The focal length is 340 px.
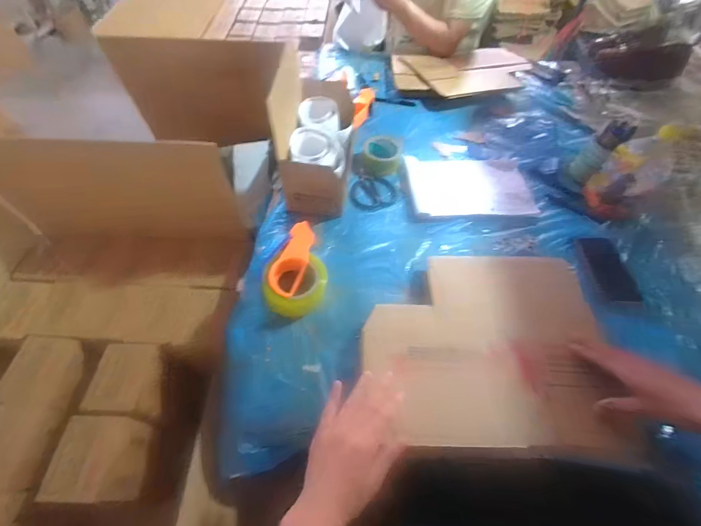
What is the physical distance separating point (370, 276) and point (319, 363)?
187mm

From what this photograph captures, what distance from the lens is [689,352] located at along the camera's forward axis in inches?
24.20

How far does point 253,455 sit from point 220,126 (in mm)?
964

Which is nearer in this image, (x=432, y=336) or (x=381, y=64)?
(x=432, y=336)

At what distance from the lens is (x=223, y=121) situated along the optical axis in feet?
3.56

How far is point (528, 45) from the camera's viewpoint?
2.23m

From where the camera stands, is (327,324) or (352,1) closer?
(327,324)

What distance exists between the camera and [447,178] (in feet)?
2.67

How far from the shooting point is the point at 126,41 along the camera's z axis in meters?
0.89

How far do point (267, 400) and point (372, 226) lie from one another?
0.40m

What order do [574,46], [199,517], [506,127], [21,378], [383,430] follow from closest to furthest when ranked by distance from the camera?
[383,430], [199,517], [21,378], [506,127], [574,46]

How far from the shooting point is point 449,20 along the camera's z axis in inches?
43.77

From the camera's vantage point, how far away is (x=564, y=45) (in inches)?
52.47

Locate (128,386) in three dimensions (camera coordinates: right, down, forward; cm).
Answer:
(-40.9, 22.7, 62.3)

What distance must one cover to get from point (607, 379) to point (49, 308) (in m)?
1.05

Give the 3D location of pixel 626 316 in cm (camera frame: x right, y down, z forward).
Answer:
(55.1, 10.6, 67.6)

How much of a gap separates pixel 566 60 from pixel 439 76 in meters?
0.67

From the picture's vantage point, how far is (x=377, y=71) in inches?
45.42

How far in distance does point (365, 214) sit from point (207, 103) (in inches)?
26.79

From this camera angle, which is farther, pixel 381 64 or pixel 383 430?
pixel 381 64

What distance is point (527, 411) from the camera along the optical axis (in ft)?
1.63

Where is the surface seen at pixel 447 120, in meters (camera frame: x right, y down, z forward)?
(0.282, -0.414, 0.986)

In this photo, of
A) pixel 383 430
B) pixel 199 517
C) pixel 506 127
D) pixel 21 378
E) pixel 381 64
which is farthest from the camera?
pixel 381 64
